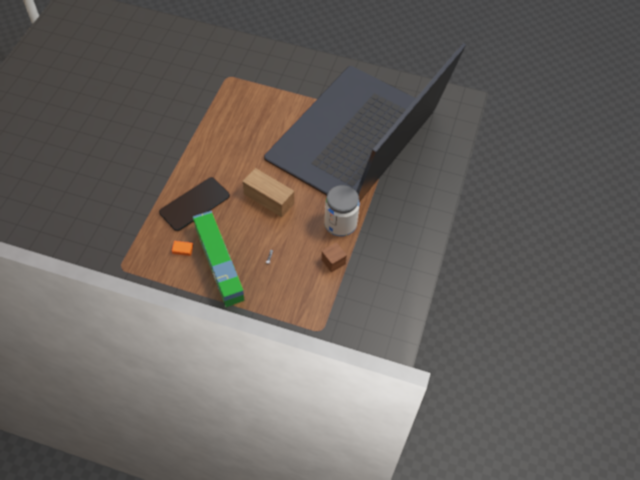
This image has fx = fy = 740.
The spot at 257,196 — depth in cm? Roughly is fine. Say it as you would aloud. -> One hundred fifty-eight centimetres.
Which one's nearer, the spot at 242,336 or the cube at 333,257? -> The spot at 242,336.
Under 400 centimetres from the camera, the laptop at 355,129? Reply YES or NO. -> YES.
Let me know the depth of the block at 182,248. I need it in cm. Roughly is fine. Say it as you would aloud. -> One hundred fifty-two centimetres.
Guess how far the box at 219,259 is from the lens. I need it in cm. Roughly is fine. Say it as you would aloud. -> One hundred forty-seven centimetres.
Of the spot at 210,201 and the spot at 602,107, which lies nearer to the camera? -> The spot at 210,201.
Distance of the spot at 345,216 from the lens in cm? Roughly is fine. Say it as you would aloud. -> One hundred fifty centimetres.
